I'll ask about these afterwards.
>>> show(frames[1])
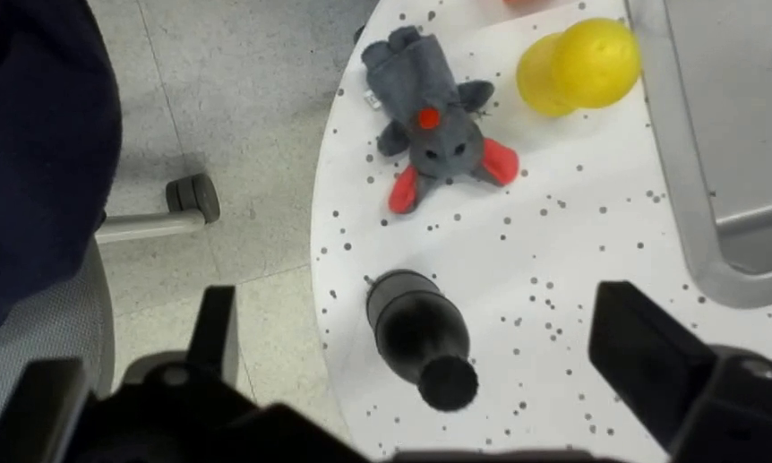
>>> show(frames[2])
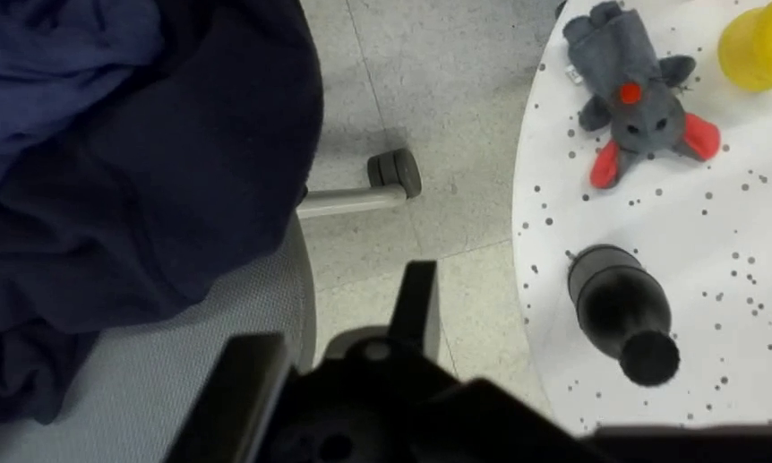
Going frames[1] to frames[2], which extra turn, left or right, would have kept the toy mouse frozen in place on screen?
right

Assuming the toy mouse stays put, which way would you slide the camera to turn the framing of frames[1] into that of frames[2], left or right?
left

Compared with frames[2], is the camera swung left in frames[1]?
no

